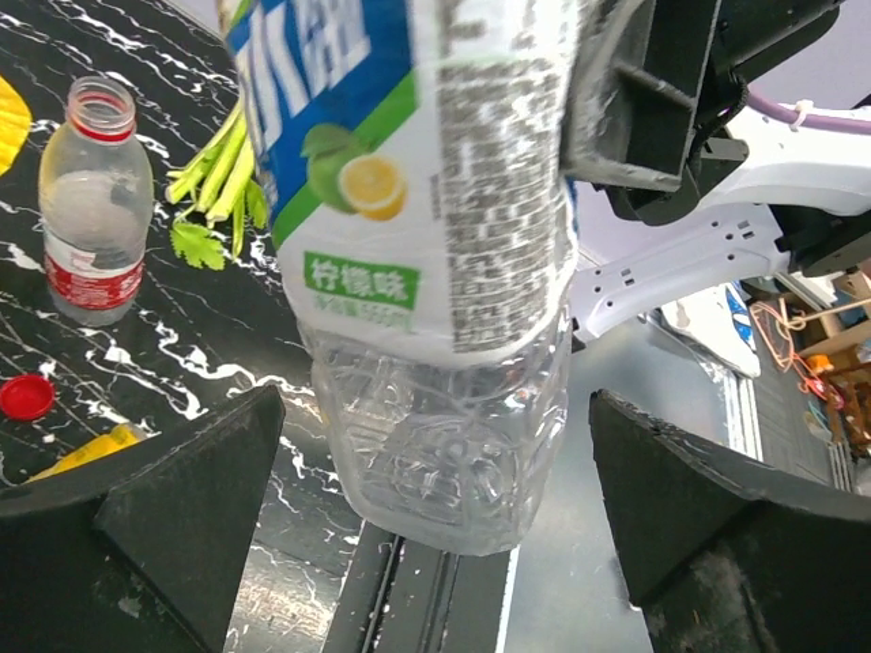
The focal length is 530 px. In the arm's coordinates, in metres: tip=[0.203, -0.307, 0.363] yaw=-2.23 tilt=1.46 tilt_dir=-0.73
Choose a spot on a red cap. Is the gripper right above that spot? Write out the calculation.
Red cap: at (25, 395)
Spot straight below the gripper: (206, 568)
Error right in the picture ≈ -0.154 m
Error up in the picture ≈ 0.104 m
Picture right, in the arm's axes = (cos(yaw), sin(yaw)) = (cos(-2.23), sin(-2.23)) = (-0.612, -0.790)
Picture up, in the arm's axes = (-sin(yaw), cos(yaw)) = (0.790, -0.612)
Move = error right × picture right + error up × picture up = -0.154 × (-0.612, -0.790) + 0.104 × (0.790, -0.612) = (0.176, 0.058) m
New position = tip + move = (0.203, -0.307) + (0.176, 0.058) = (0.379, -0.249) m
Distance to move = √(0.176² + 0.058²) = 0.185 m
Lined up (within 0.02 m)? 0.185 ≥ 0.02, so no
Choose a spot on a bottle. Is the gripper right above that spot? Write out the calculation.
Bottle: at (95, 169)
Spot straight below the gripper: (206, 568)
Error right in the picture ≈ -0.135 m
Error up in the picture ≈ 0.180 m
Picture right, in the arm's axes = (cos(yaw), sin(yaw)) = (cos(-2.23), sin(-2.23)) = (-0.612, -0.790)
Picture up, in the arm's axes = (-sin(yaw), cos(yaw)) = (0.790, -0.612)
Move = error right × picture right + error up × picture up = -0.135 × (-0.612, -0.790) + 0.180 × (0.790, -0.612) = (0.225, -0.004) m
New position = tip + move = (0.203, -0.307) + (0.225, -0.004) = (0.428, -0.311) m
Distance to move = √(0.225² + (-0.004)²) = 0.225 m
Lined up (within 0.02 m)? 0.225 ≥ 0.02, so no
